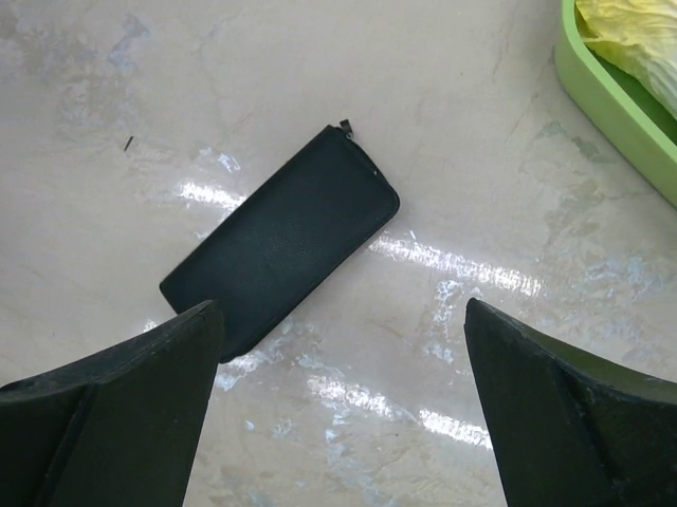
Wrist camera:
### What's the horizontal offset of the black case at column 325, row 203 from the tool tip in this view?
For the black case at column 325, row 203: 0.7 in to the left.

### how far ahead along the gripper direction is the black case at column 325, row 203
Something like 7.7 in.

